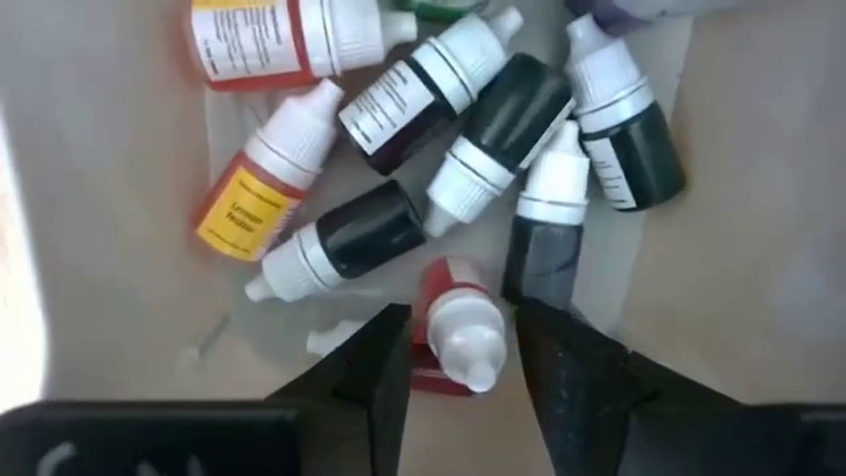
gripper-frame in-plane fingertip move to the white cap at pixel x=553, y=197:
right 2.0 centimeters; up 2.9 centimeters
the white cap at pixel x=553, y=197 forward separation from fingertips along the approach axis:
0.5 centimeters
